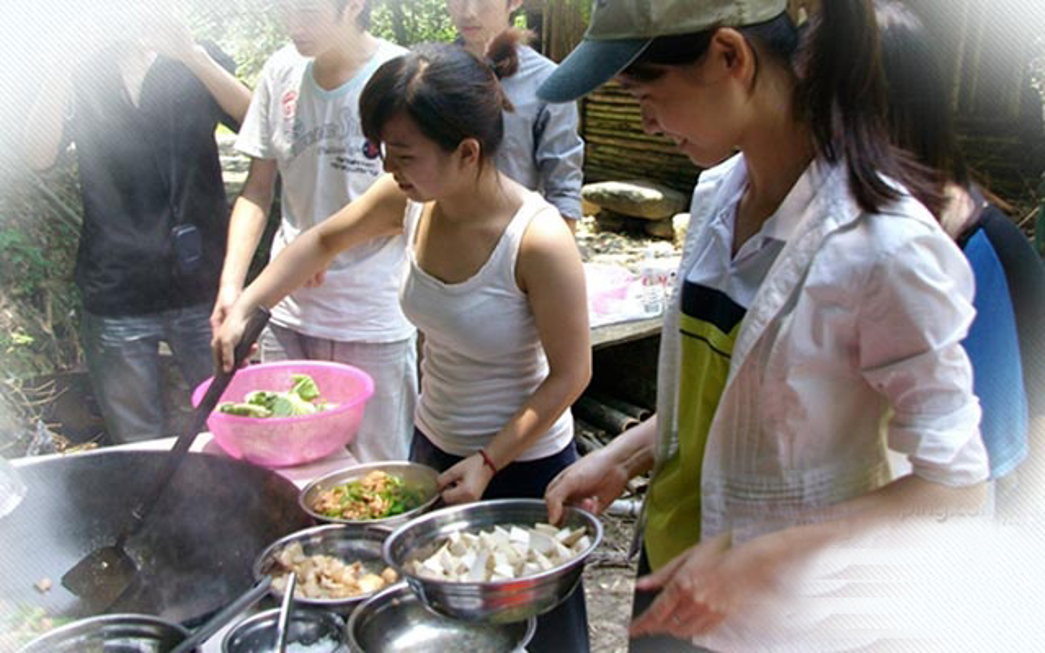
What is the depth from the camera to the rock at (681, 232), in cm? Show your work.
Edges: (682, 212), (675, 247)
Physical size across the view ≈ 27.1 cm
Size in the image = sqrt((682 - 675)^2 + (247 - 212)^2) = 36 px
Focal length ≈ 860 px
Distance from the camera = focal length * physical size / size in the image = 860 * 27.1 / 36 = 647.4 cm
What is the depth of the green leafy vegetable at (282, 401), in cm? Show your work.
Edges: (217, 409), (320, 394)
Physical size across the view ≈ 23.9 cm
Size in the image = sqrt((320 - 217)^2 + (409 - 394)^2) = 104 px
Distance from the camera = focal length * physical size / size in the image = 860 * 23.9 / 104 = 197.6 cm
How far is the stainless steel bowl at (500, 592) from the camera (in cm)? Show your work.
Edges: (383, 551), (602, 538)
Physical size across the view ≈ 32.2 cm
Size in the image = sqrt((602 - 383)^2 + (551 - 538)^2) = 219 px
Distance from the camera = focal length * physical size / size in the image = 860 * 32.2 / 219 = 126.4 cm
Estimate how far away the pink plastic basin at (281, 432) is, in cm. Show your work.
Edges: (210, 414), (364, 414)
Physical size across the view ≈ 34.0 cm
Size in the image = 364 - 210 = 154 px
Distance from the camera = focal length * physical size / size in the image = 860 * 34.0 / 154 = 189.9 cm
